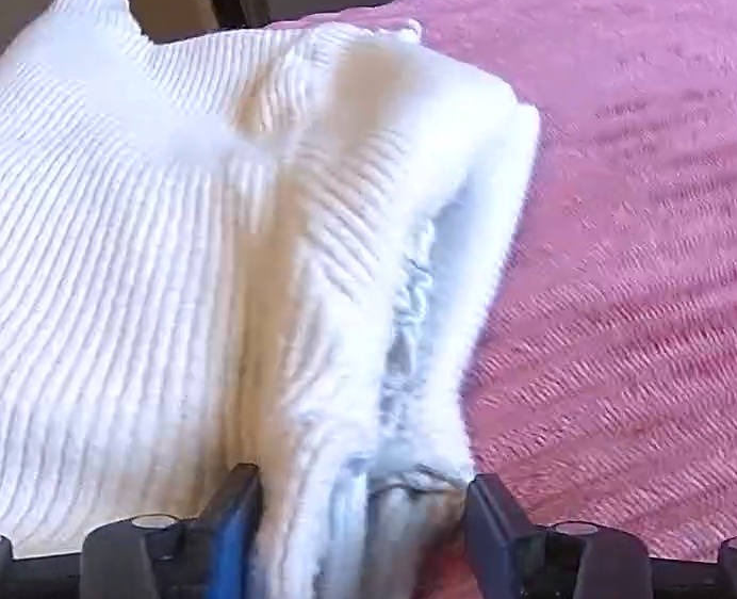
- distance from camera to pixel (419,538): 5.0 in
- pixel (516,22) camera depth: 12.6 in
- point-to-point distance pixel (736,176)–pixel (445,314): 4.3 in
